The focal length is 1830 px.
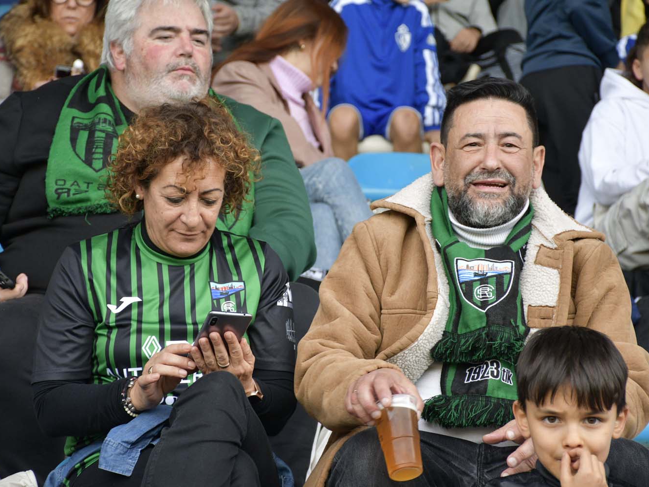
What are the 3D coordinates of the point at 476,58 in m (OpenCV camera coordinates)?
(0.96, -1.17, 11.53)

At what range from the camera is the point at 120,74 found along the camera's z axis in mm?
6239

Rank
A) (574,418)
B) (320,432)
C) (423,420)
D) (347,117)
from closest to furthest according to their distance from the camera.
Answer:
(574,418) < (423,420) < (320,432) < (347,117)

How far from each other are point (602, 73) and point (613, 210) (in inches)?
100

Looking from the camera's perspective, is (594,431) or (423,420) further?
(423,420)

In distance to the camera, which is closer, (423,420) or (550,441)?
(550,441)

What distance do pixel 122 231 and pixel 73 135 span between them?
121cm

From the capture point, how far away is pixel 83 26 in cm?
830

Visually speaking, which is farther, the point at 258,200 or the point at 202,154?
the point at 258,200

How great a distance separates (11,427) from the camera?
494cm

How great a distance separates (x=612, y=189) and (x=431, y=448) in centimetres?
451

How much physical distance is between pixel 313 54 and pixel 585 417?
5455 mm

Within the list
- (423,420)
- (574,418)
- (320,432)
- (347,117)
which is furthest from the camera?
(347,117)

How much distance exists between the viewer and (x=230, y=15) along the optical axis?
9.99 metres

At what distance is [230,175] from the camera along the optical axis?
15.6ft

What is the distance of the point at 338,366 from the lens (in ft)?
13.4

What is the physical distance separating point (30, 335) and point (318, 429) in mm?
856

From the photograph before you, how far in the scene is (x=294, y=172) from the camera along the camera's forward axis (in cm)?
629

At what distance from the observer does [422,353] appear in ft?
14.4

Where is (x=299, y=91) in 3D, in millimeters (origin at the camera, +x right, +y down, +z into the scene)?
(-120, -736, 8868)

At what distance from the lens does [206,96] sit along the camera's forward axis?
18.9ft

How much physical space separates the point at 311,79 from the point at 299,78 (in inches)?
2.9

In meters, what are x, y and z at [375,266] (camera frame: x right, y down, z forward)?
(0.13, 0.06, 4.66)
